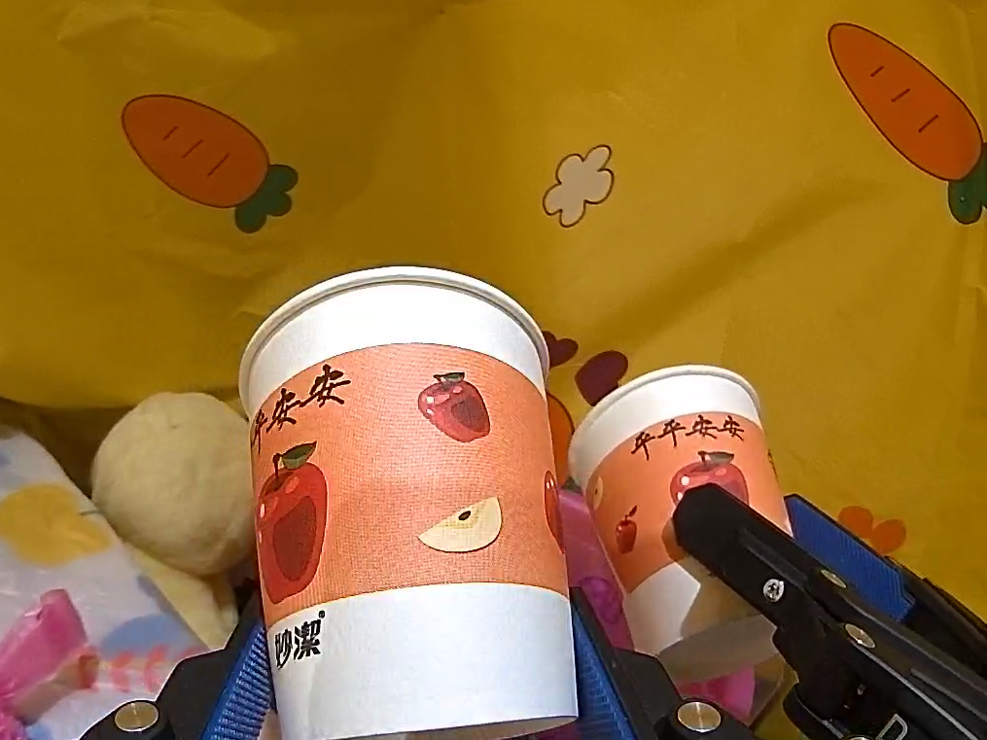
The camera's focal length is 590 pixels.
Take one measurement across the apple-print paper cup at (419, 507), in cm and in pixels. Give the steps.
Real span ≈ 5.3 cm
Endpoints: (256, 522), (557, 495)
Span in the image = √((557 - 256)² + (522 - 495)²) = 302 px
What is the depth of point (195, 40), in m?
0.340
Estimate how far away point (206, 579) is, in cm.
42.9
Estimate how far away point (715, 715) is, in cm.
7.2
